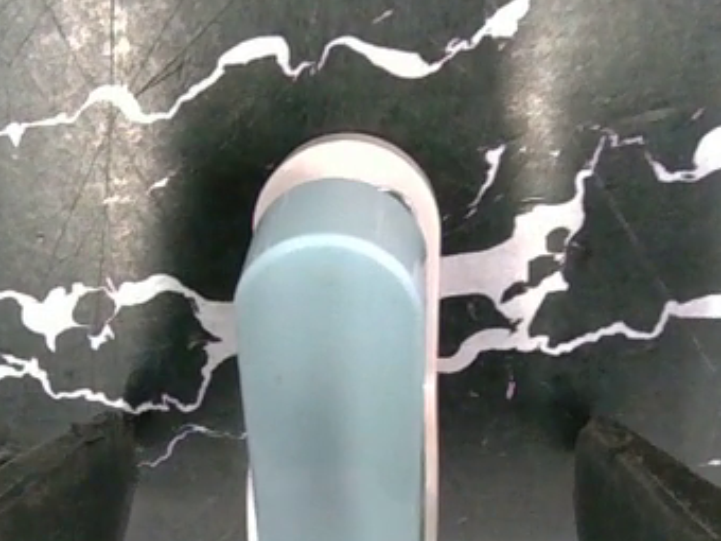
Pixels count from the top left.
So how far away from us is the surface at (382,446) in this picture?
Close to 0.127m.
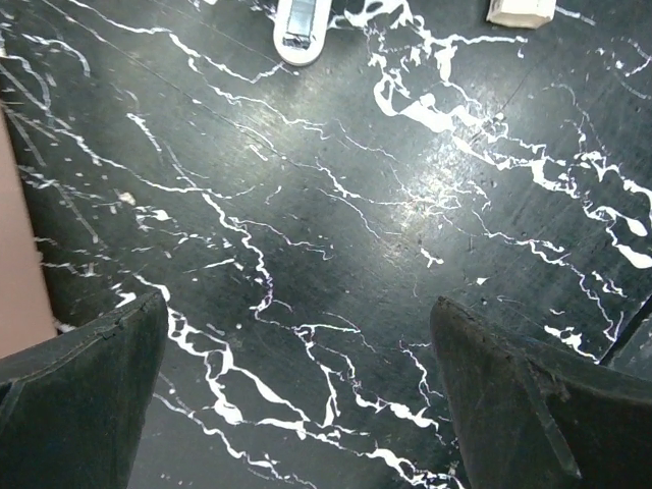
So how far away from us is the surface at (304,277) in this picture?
Close to 0.268m.
